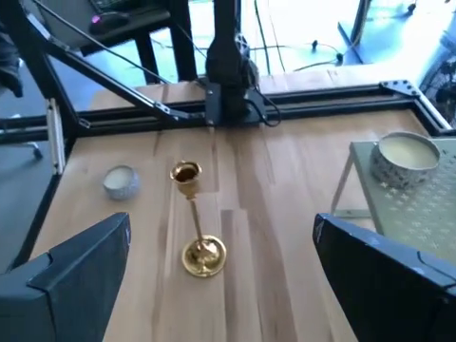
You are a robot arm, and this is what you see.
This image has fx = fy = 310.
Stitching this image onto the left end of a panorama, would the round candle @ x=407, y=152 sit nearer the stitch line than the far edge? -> Yes.
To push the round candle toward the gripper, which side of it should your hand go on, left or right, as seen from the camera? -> Right.
